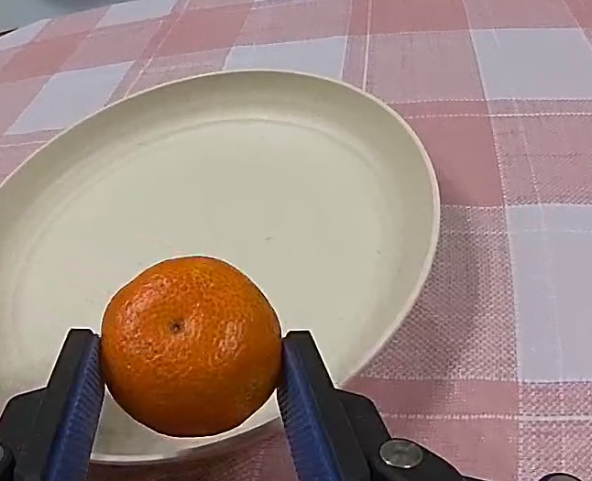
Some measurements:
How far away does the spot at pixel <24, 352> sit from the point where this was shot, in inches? 8 in
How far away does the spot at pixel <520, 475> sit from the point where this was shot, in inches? 6 in
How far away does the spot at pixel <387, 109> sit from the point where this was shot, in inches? 9 in
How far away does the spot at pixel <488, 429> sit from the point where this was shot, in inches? 6 in
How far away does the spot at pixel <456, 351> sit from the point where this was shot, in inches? 7 in
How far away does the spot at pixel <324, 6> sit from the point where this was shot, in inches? 14 in
